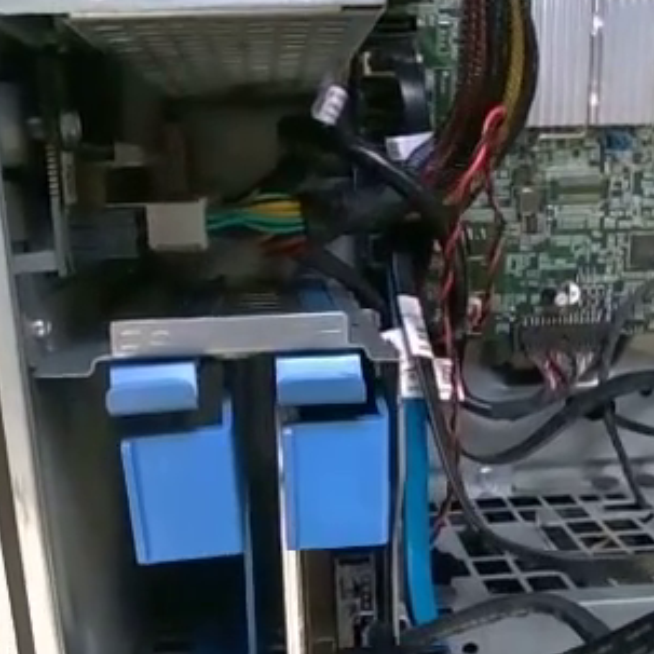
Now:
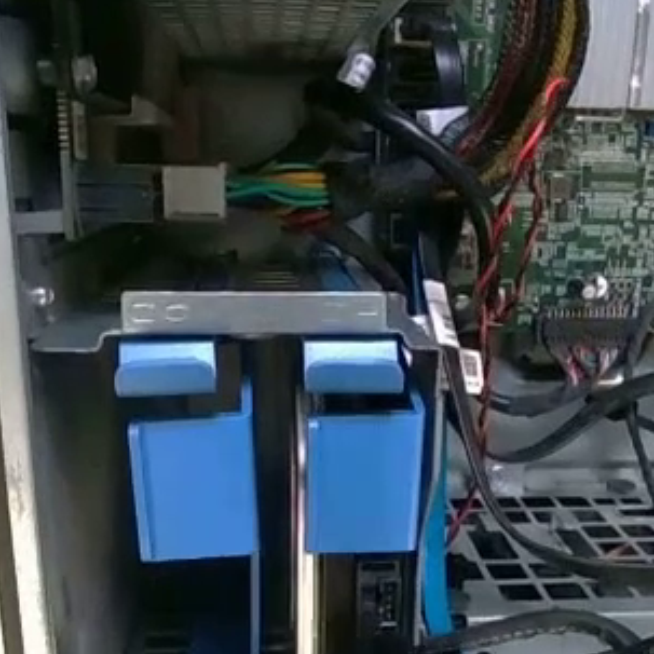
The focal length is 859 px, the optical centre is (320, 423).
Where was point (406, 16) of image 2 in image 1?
[373, 49]
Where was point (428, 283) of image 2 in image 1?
[402, 299]
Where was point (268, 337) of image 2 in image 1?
[244, 356]
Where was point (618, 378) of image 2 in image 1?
[594, 380]
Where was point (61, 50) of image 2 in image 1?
[48, 109]
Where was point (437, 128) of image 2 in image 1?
[404, 154]
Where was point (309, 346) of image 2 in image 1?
[281, 363]
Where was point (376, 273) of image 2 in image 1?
[355, 290]
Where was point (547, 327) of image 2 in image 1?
[524, 334]
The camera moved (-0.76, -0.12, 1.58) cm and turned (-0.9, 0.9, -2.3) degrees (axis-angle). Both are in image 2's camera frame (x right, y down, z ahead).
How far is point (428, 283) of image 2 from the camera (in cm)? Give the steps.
Same point in image 1: (402, 299)
Lens distortion: small
Corrected for the turn = (402, 299) rotated by (0.9, -0.9, 2.3) degrees = (394, 289)
Shift in x = 394 - 428 = -34 px
Pixels from centre = 394 - 320 = 74 px
Depth = (focal length · move right - pixels from centre · move ahead) / shift = (859 · (-0.76) - 74 · 1.58) / (-34) = (-652.84 - 116.92) / (-34) = -769.76 / (-34) = 22.6 cm
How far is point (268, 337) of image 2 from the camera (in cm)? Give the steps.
Same point in image 1: (244, 356)
Lens distortion: small
Corrected for the turn = (244, 356) rotated by (0.9, -0.9, 2.3) degrees = (233, 339)
Shift in x = 233 - 268 = -35 px
Pixels from centre = 233 - 320 = -87 px
Depth = (focal length · move right - pixels from centre · move ahead) / shift = (859 · (-0.76) - (-87) · 1.58) / (-35) = (-652.84 - (-137.46)) / (-35) = -515.38 / (-35) = 14.7 cm
